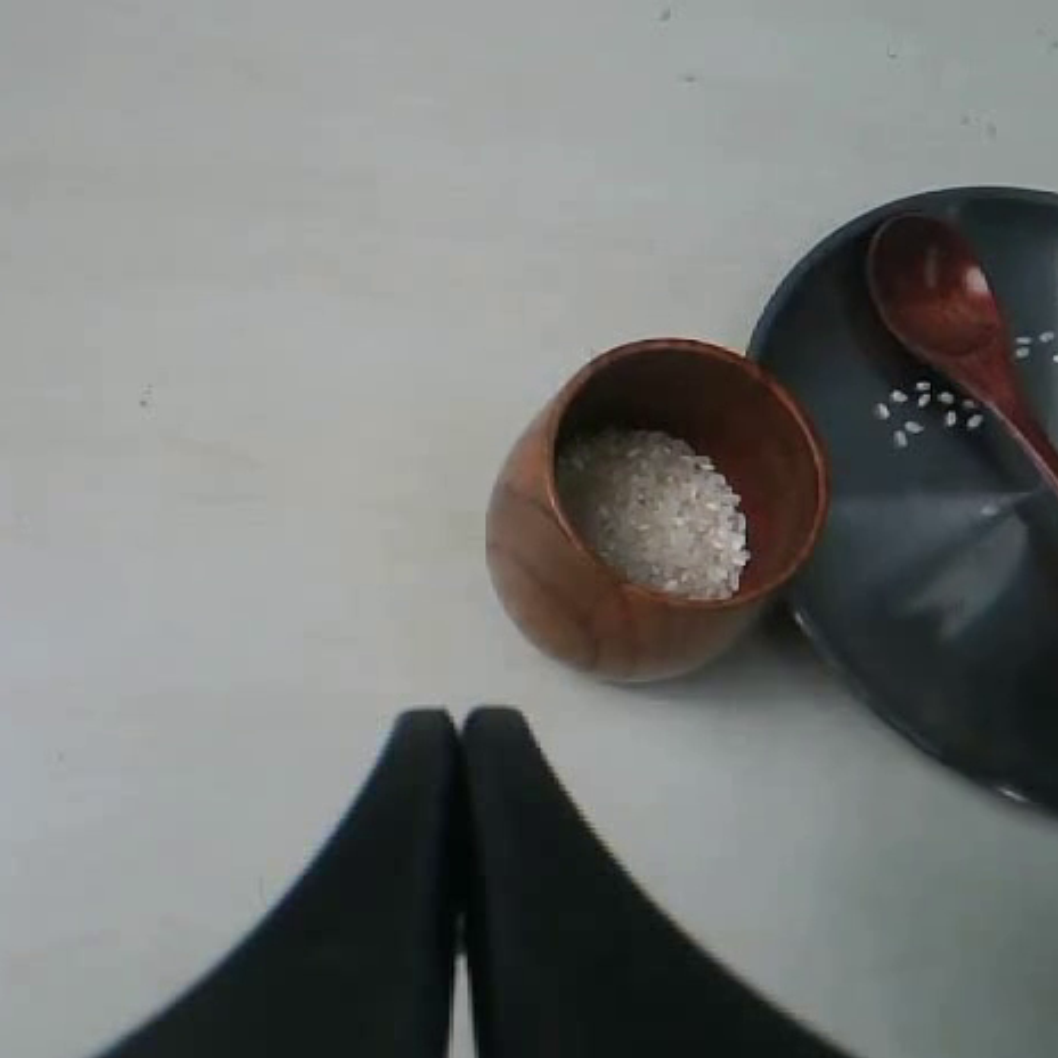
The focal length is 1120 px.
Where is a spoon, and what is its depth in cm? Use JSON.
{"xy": [922, 272], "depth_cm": 36.6}
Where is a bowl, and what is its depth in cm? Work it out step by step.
Location: (619, 628)
Edges: (526, 636), (778, 384)
Apparent size = sqrt((778 - 526)^2 + (636 - 384)^2) = 356 px
Physical size: about 8.7 cm
Distance from the camera = focal length * physical size / apparent size = 1120 * 8.7 / 356 = 27.4 cm
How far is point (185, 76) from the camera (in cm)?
36.8
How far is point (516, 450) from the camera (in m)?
0.28
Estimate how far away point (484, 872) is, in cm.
8.6
